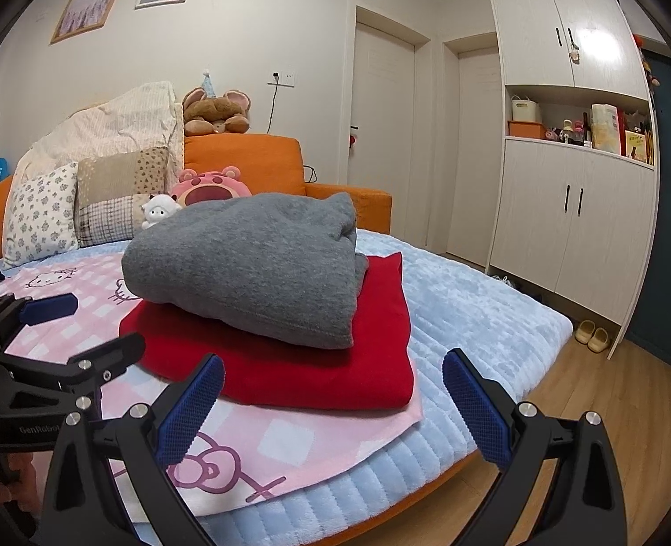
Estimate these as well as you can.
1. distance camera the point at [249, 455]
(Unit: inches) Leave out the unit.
6.0
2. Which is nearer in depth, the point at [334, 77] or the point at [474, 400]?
point at [474, 400]
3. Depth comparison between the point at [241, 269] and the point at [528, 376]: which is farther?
point at [528, 376]
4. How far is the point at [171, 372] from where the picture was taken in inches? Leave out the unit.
7.9
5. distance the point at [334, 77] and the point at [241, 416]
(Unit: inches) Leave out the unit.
71.0
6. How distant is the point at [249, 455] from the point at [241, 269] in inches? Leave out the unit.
5.4
